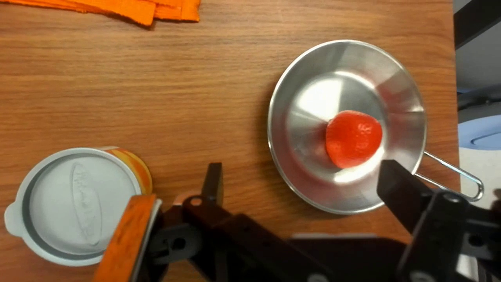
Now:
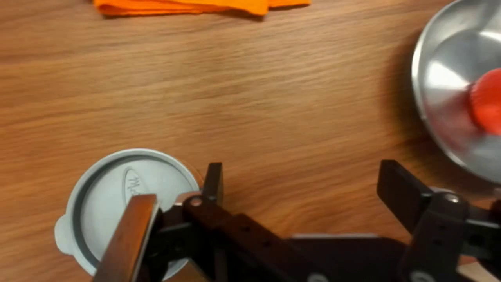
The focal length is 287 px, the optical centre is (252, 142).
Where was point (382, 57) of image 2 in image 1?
[258, 82]
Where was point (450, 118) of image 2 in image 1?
[306, 147]
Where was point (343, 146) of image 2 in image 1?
[205, 159]
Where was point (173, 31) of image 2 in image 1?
[53, 27]
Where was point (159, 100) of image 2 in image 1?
[29, 93]
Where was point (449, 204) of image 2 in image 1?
on the gripper
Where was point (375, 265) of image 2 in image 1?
on the gripper
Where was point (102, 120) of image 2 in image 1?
out of view
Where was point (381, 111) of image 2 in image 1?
[248, 132]
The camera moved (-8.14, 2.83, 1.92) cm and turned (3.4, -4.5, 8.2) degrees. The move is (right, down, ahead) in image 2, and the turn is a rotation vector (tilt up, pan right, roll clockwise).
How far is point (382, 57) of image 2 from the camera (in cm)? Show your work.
Same point in image 1: (258, 82)
Lens distortion: small
Corrected for the turn = (258, 82) rotated by (-3.4, 4.5, -8.2) degrees = (273, 98)
Shift in x = 273 − 382 = -109 px
Pixels from centre = 273 − 252 = 21 px
Depth = (focal length × move right − pixels from centre × move ahead) ÷ shift = (287 × (-8.14) − 21 × 1.92) ÷ (-109) = (-2336.18 − 40.32) ÷ (-109) = -2376.5 ÷ (-109) = 21.8 cm
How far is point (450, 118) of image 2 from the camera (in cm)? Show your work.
Same point in image 1: (306, 147)
Lens distortion: small
Corrected for the turn = (306, 147) rotated by (-3.4, 4.5, -8.2) degrees = (331, 155)
Shift in x = 331 − 450 = -119 px
Pixels from centre = 331 − 252 = 79 px
Depth = (focal length × move right − pixels from centre × move ahead) ÷ shift = (287 × (-8.14) − 79 × 1.92) ÷ (-119) = (-2336.18 − 151.68) ÷ (-119) = -2487.86 ÷ (-119) = 20.9 cm
